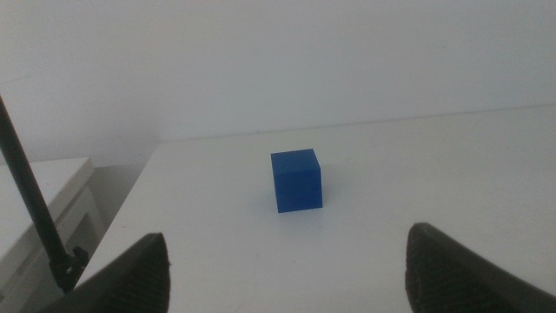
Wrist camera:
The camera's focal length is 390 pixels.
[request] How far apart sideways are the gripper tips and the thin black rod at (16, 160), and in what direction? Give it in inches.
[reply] Left 10.2 inches
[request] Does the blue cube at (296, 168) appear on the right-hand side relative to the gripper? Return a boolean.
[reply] True
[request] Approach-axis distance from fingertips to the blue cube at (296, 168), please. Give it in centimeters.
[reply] 28.5 centimeters
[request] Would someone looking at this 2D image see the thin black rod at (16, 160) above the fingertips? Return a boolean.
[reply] True
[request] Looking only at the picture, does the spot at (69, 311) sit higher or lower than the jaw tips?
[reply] Lower
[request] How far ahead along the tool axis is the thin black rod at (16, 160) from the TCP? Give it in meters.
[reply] 0.260 meters
